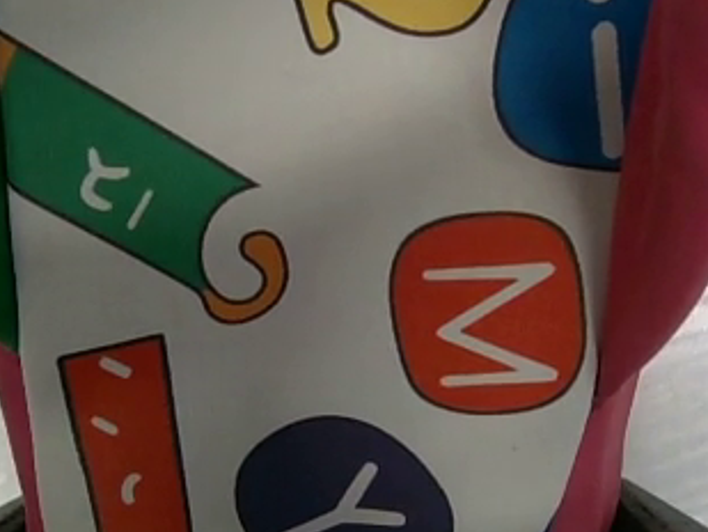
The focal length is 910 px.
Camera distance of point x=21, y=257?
101 mm
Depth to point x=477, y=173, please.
98 mm
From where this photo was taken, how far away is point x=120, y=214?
100 mm
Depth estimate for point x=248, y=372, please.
104 mm
